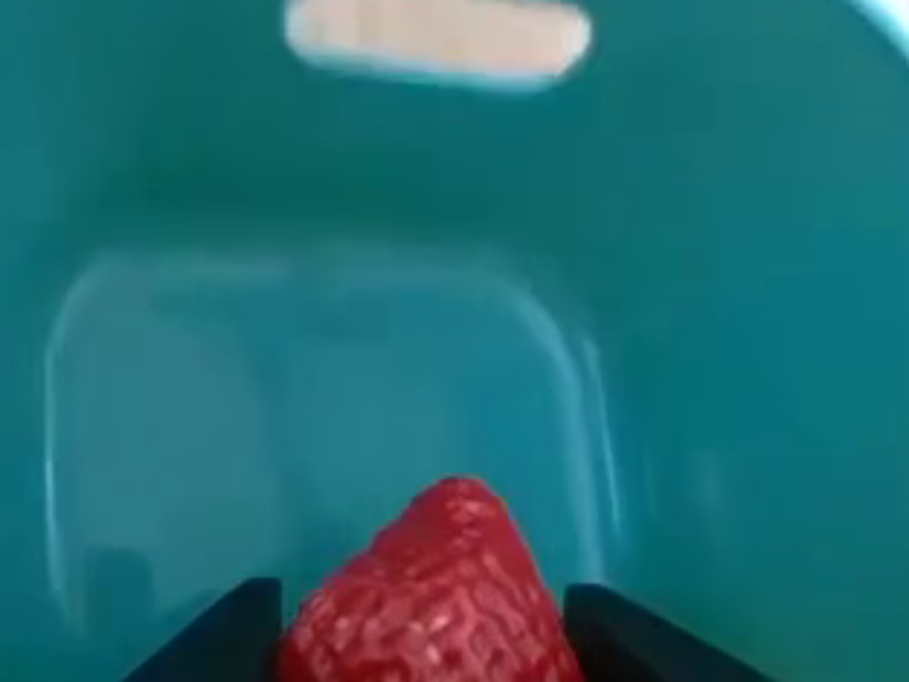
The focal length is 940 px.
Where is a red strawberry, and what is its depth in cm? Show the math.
Pixel: (425, 648)
Edges: (288, 634), (561, 634)
Apparent size = 561 - 288 = 273 px
Physical size ≈ 2.6 cm
Distance = focal length · physical size / apparent size = 940 · 2.6 / 273 = 9.0 cm
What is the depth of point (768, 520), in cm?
10.8
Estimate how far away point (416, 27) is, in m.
0.139
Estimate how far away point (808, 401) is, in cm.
10.3
